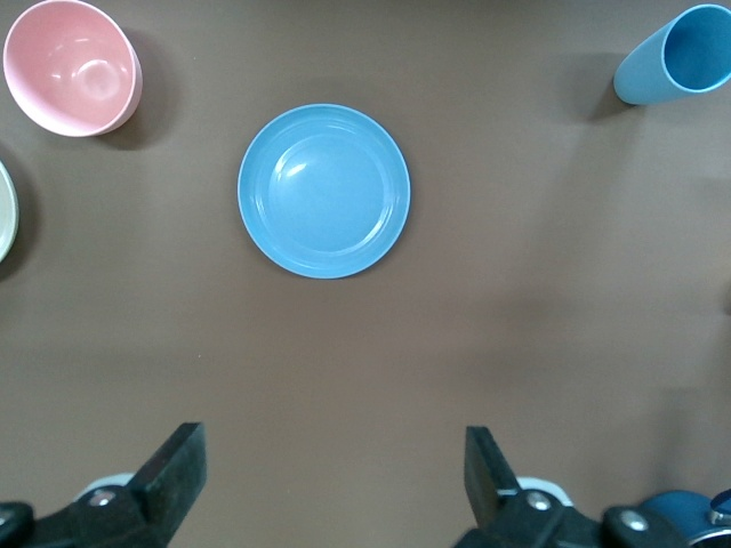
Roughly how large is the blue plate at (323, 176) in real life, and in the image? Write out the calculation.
Actual size: about 20.0 cm
Opposite edges: (323, 104), (323, 277)
Apparent size = 277 - 104 = 173 px
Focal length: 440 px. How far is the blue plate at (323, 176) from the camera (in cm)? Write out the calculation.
Distance from the camera = focal length * actual size / apparent size = 440 * 20.0 / 173 = 50.9 cm
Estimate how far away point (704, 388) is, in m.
0.575
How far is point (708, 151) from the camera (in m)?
0.529
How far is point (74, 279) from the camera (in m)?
0.544
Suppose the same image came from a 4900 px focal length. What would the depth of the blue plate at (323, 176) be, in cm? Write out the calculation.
Distance from the camera = focal length * actual size / apparent size = 4900 * 20.0 / 173 = 566.5 cm
